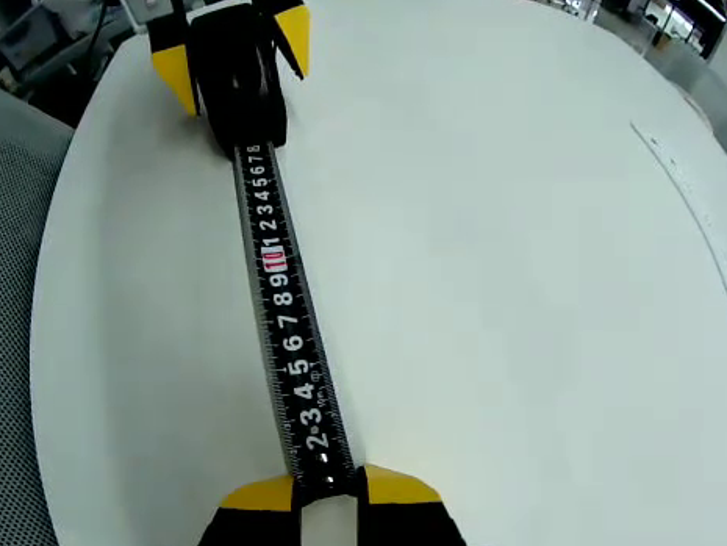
What's the camera depth reading for the spot at [477, 141]? Measure in inches. Round it.
Answer:
8 inches
How do the spot at [510, 308] and the spot at [493, 166] compare, which is closer to the camera?
Answer:
The spot at [510, 308]
What's the depth to the spot at [577, 388]? Measure in inches. Round it.
Answer:
5 inches
I wonder if the spot at [200, 531] is further away from the camera than the spot at [68, 349]. Reply YES or NO.
Answer:
NO
